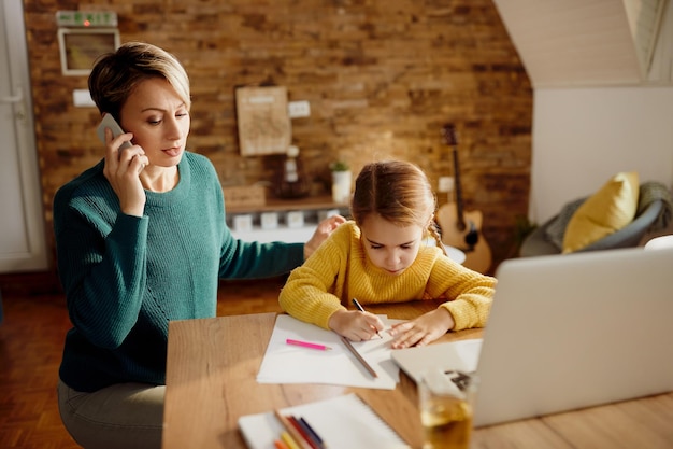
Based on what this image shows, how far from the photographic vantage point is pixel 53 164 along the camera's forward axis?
399 centimetres

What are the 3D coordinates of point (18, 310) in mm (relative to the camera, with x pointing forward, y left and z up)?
(3799, 1952, -528)

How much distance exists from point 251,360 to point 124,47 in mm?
747

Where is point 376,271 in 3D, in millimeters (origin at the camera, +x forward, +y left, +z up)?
(1372, -89, -105)

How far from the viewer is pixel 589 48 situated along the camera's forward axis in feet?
12.3

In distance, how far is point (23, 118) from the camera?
3.93 metres

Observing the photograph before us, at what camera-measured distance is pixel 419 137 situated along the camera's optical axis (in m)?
4.40

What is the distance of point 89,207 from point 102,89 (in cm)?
26

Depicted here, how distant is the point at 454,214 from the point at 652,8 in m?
1.68

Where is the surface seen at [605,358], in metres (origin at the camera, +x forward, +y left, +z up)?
(0.87, -0.38, -0.19)

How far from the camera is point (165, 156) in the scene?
137 cm

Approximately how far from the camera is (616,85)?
371 centimetres

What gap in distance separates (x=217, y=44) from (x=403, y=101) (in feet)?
4.33

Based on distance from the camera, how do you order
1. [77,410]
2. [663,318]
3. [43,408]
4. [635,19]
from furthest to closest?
[635,19] → [43,408] → [77,410] → [663,318]

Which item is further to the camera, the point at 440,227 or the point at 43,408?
the point at 440,227

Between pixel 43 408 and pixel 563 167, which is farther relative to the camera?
pixel 563 167

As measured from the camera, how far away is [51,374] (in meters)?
2.91

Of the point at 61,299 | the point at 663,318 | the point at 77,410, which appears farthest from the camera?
the point at 61,299

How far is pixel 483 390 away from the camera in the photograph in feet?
2.68

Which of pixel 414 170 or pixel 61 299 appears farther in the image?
pixel 61 299

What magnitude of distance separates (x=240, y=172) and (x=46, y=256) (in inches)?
54.8

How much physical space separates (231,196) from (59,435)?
76.3 inches

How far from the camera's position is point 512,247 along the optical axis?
4637 mm
